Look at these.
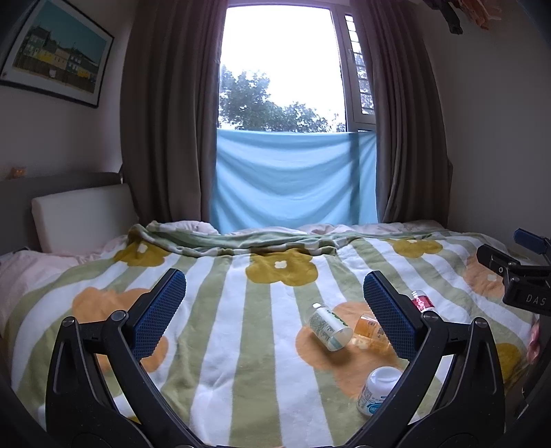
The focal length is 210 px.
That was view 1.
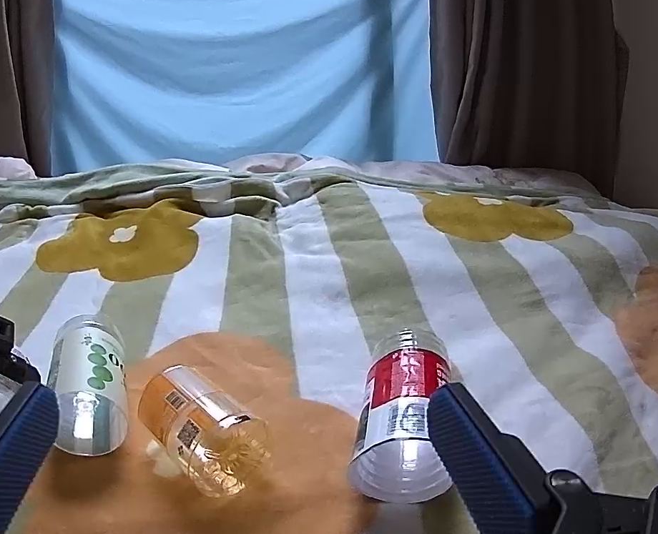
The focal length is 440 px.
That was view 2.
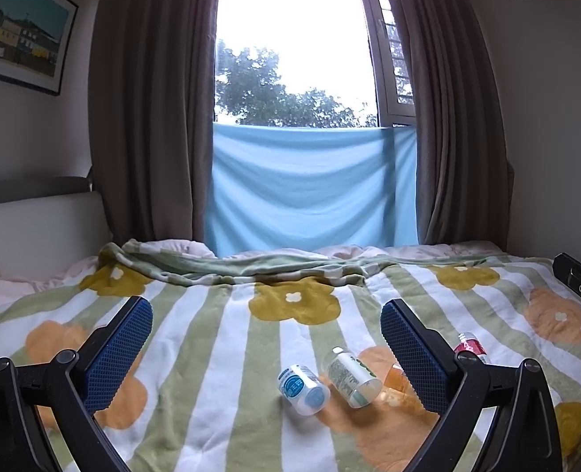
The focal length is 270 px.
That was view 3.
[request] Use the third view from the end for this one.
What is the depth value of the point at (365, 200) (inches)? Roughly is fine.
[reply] 52 inches
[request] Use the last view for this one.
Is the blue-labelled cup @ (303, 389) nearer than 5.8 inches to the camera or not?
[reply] no
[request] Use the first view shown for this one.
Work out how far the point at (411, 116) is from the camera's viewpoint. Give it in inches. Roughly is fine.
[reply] 43 inches
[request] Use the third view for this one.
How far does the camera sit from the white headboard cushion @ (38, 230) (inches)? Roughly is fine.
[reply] 23 inches
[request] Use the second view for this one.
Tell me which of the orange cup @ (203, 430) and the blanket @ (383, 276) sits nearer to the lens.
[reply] the orange cup
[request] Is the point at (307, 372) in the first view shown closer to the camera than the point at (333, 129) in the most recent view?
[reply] yes
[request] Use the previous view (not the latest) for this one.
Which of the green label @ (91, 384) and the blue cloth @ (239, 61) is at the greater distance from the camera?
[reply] the blue cloth
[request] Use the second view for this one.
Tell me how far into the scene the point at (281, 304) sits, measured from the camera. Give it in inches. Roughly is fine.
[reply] 17 inches
